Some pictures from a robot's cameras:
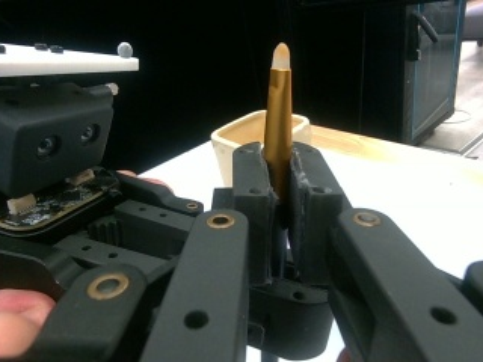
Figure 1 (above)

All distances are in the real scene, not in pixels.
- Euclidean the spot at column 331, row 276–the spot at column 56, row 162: 0.110 m.
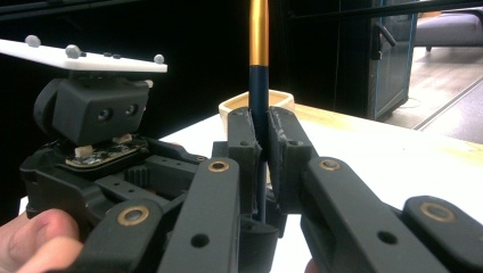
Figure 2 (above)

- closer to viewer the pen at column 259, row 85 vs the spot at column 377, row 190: The pen at column 259, row 85.
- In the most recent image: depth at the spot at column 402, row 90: 1.869 m.
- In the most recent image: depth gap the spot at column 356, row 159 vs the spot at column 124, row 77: 0.201 m.
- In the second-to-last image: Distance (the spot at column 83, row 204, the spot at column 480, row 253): 0.309 m.
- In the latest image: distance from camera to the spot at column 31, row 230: 0.119 m.
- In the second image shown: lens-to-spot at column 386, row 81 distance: 1.641 m.
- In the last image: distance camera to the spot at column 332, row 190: 0.063 m.
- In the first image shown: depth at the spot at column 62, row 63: 0.113 m.
